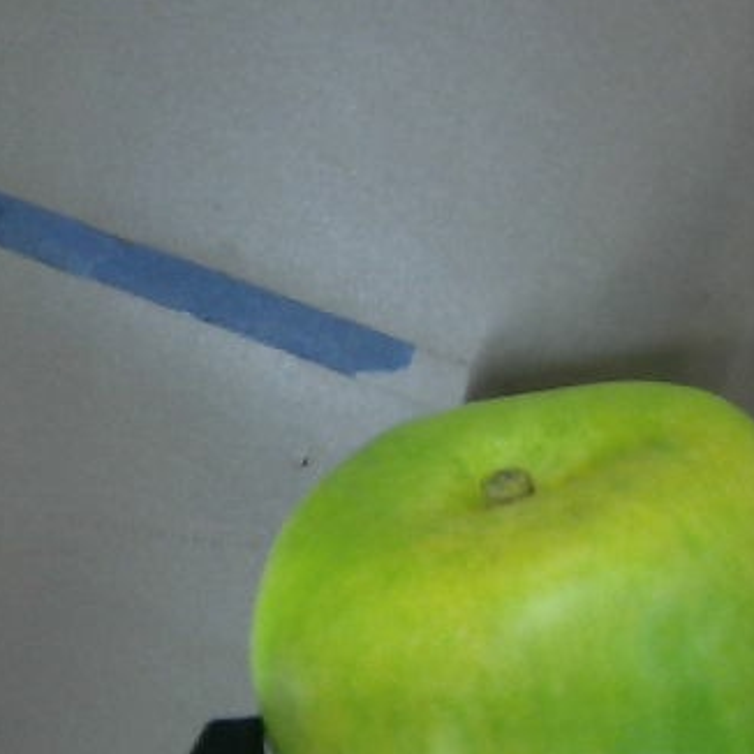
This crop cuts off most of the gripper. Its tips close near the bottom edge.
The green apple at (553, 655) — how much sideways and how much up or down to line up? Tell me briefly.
0.3 in to the left and 1.2 in up.
